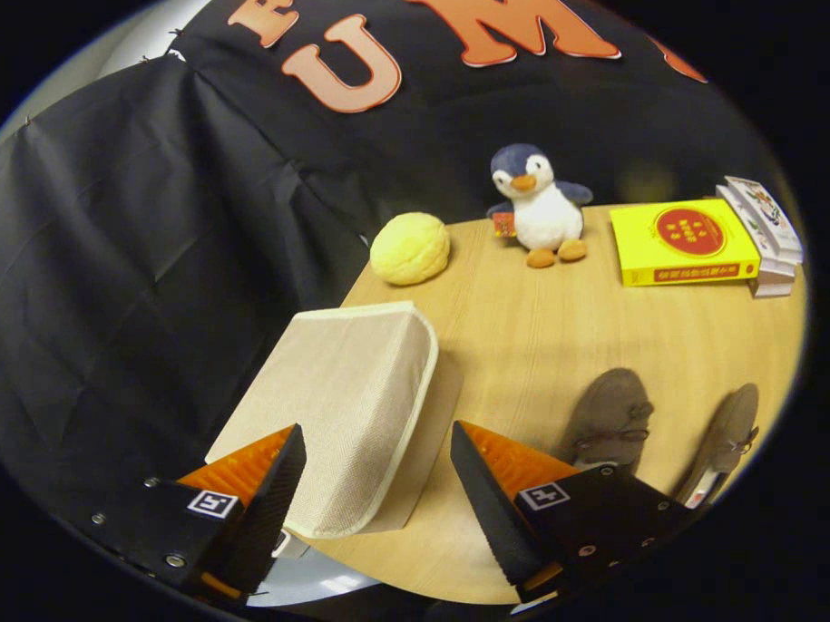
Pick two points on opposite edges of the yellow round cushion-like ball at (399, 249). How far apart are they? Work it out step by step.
Actual size ≈ 15.7 cm
Opposite edges: (370, 249), (450, 249)
Apparent size = 450 − 370 = 80 px
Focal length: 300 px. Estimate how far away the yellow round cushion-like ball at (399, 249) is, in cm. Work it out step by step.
Depth = focal length × actual size / apparent size = 300 × 15.7 / 80 = 58.9 cm
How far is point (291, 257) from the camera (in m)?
1.02
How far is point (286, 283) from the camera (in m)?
1.02
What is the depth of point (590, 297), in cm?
36.7
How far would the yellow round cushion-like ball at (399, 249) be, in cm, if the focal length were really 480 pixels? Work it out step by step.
Depth = focal length × actual size / apparent size = 480 × 15.7 / 80 = 94.2 cm
